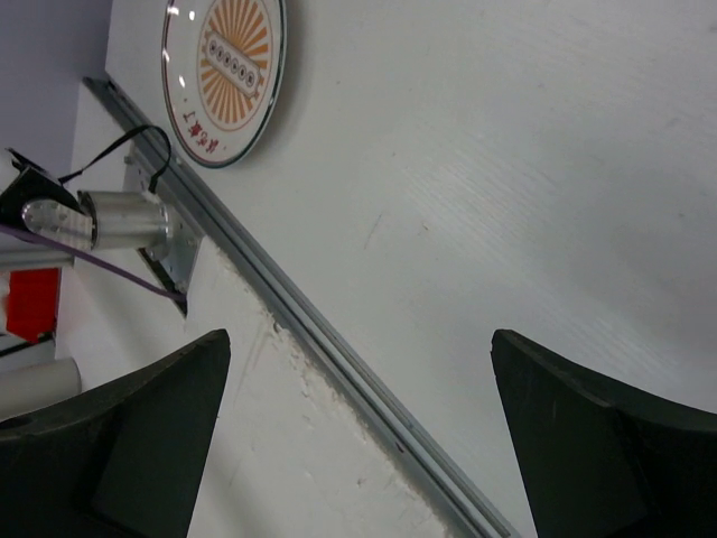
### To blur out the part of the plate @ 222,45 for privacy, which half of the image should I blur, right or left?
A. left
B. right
A

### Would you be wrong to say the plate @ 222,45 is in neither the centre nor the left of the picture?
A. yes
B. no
A

